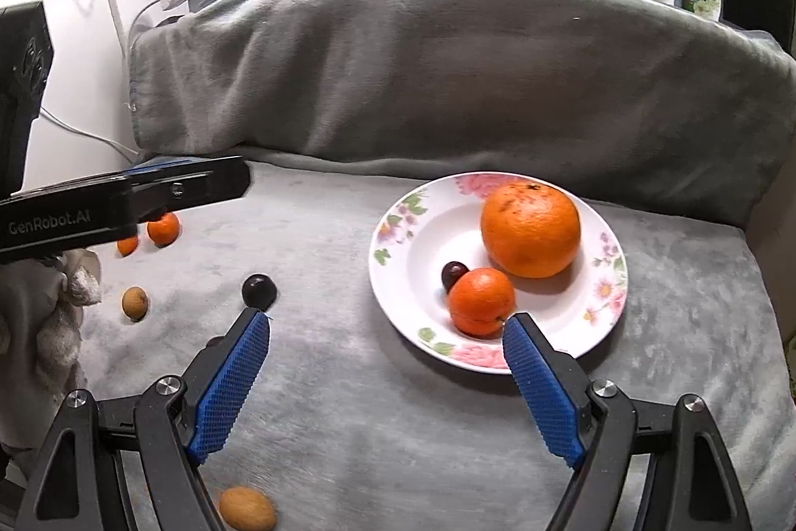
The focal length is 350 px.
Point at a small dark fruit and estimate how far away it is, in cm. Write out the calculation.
Location: (259, 290)
Edge pixels: (242, 285), (276, 297)
Size in pixels = sqrt((276 - 242)**2 + (297 - 285)**2) = 36 px
Real size ~ 2.6 cm
Distance = focal length * real size / size in pixels = 350 * 2.6 / 36 = 25.3 cm
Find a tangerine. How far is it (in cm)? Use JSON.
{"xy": [530, 223], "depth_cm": 20.2}
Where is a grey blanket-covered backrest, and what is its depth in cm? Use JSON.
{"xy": [373, 66], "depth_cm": 28.6}
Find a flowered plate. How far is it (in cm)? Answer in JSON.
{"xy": [430, 228], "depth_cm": 26.7}
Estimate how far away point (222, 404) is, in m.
0.074
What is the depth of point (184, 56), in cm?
35.4
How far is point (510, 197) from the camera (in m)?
0.218
